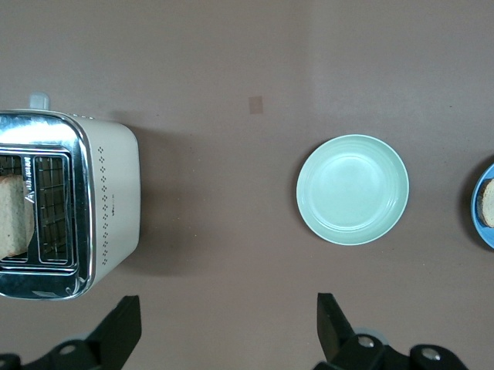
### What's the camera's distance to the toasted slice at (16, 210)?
Its depth is about 0.378 meters.

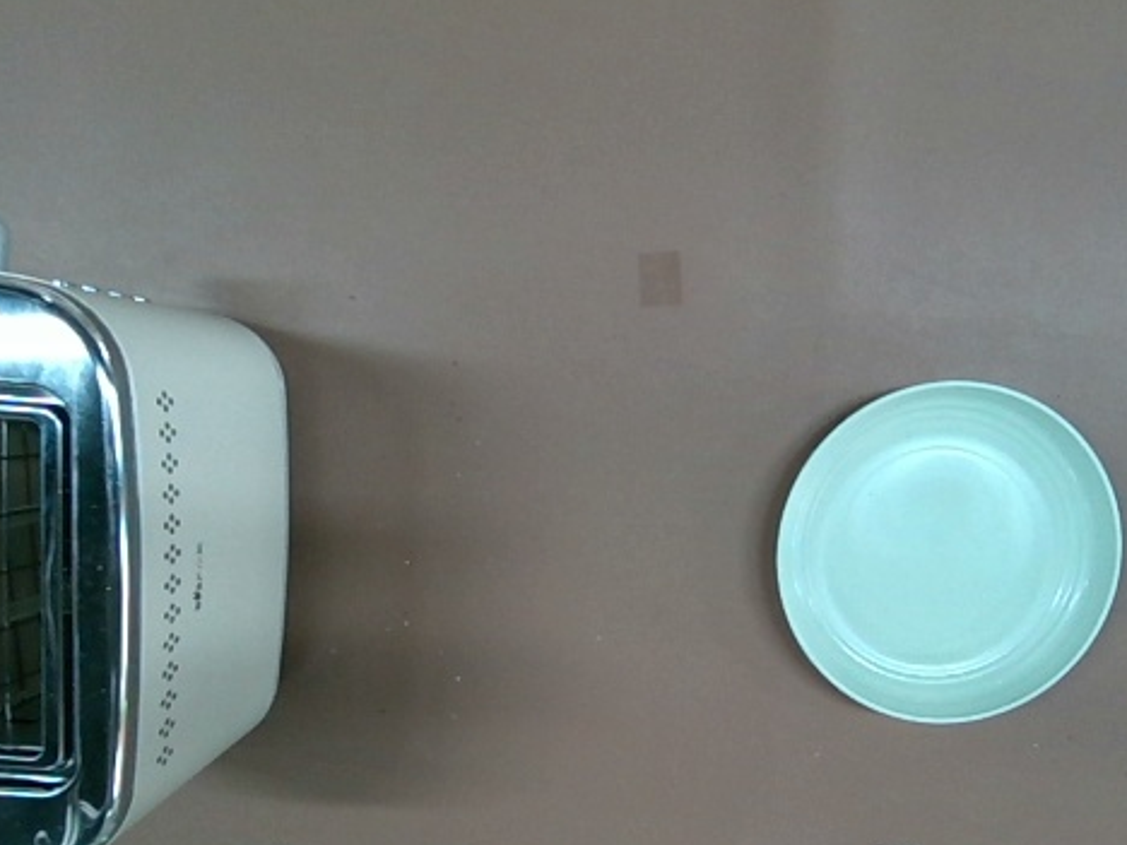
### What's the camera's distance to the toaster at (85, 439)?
Its depth is about 0.361 meters.

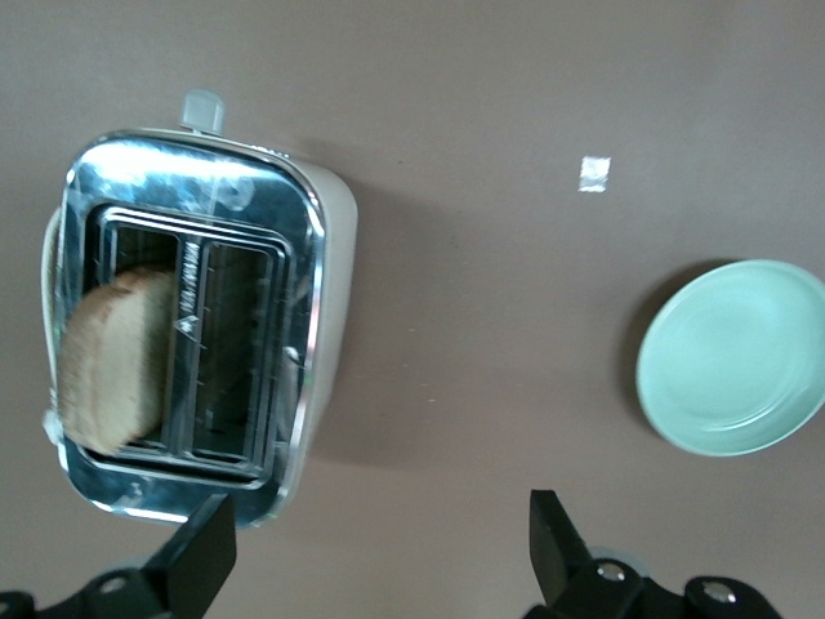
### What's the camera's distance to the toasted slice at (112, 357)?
Its depth is about 0.270 meters.

